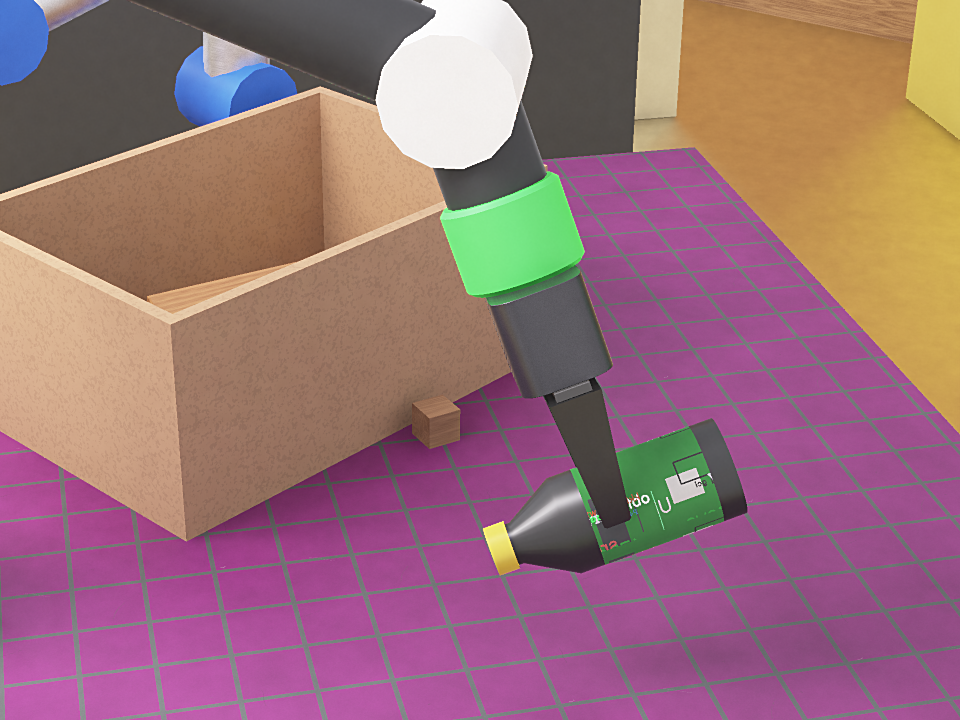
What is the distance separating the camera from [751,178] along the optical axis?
4.07 meters

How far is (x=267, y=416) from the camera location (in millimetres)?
1321

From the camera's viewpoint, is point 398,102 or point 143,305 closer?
point 398,102

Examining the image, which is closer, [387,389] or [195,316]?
[195,316]

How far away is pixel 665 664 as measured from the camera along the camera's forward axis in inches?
46.65

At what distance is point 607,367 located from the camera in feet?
3.45

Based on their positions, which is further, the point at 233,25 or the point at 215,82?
the point at 215,82

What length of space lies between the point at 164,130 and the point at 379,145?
1.818 ft

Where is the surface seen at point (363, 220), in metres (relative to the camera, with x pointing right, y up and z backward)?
(-0.102, 0.122, -1.629)

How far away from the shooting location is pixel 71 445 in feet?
4.48

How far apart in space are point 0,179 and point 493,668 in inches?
42.89

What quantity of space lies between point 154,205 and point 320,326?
0.25m

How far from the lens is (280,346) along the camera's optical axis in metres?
1.31

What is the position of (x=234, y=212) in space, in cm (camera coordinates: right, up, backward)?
(-20.8, 12.5, -158.1)

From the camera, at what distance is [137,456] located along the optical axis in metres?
1.31

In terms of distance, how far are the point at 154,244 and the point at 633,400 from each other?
0.41m

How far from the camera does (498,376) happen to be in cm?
151.4
